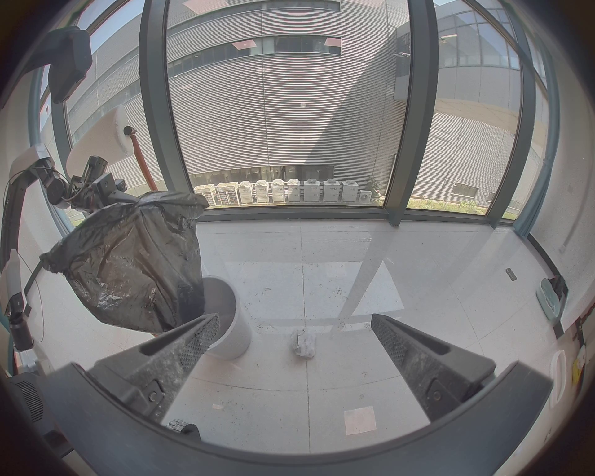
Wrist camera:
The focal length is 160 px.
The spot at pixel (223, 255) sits 83.4 cm from the camera.
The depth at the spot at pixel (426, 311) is 53.9 cm.
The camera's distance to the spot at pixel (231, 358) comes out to 44.0 cm.
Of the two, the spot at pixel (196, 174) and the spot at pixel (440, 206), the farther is the spot at pixel (440, 206).
